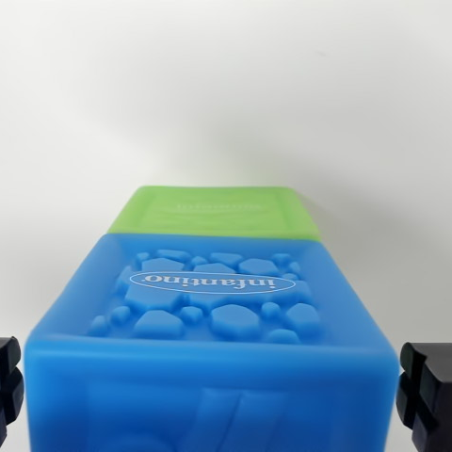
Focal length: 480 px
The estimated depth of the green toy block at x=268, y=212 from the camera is 13.3 centimetres.
